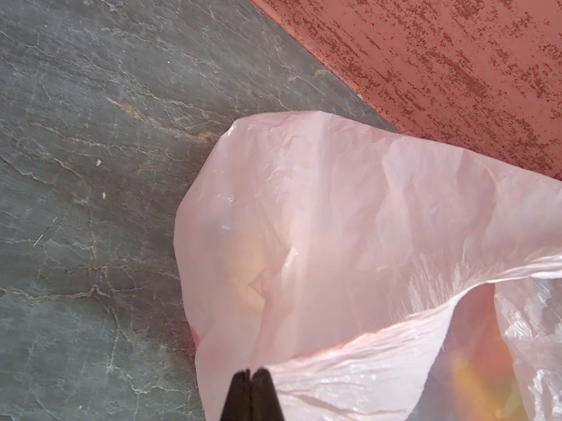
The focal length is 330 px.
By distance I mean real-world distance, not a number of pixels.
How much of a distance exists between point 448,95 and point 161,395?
0.60 meters

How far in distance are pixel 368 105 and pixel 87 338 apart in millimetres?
538

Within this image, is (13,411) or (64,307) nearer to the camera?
(13,411)

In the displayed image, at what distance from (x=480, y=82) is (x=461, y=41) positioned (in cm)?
7.9

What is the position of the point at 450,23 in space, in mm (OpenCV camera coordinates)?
(245, -258, 506)

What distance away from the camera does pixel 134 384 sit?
23.5cm

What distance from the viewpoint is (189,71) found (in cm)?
37.7

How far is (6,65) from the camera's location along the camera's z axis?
255 millimetres

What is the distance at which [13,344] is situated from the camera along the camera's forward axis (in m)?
0.20

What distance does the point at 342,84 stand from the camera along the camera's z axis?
22.59 inches

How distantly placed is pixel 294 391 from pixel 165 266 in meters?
0.20

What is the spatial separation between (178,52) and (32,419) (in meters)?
0.35

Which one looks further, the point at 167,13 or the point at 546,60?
the point at 546,60

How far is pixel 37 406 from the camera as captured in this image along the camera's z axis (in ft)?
0.65

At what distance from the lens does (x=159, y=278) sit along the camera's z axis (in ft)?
0.90

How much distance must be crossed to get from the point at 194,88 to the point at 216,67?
0.05 metres

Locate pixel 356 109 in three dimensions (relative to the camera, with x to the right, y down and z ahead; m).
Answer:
(0.124, -0.160, 0.572)

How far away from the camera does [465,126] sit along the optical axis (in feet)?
2.07

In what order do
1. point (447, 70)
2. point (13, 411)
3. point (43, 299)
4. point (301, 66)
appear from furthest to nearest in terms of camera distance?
point (447, 70)
point (301, 66)
point (43, 299)
point (13, 411)

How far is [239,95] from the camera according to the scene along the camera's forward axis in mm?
413

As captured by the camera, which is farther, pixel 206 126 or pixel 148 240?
pixel 206 126

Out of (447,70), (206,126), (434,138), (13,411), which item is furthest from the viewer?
(434,138)

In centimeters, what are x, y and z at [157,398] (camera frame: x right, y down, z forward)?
(-9.1, 12.9, 24.1)
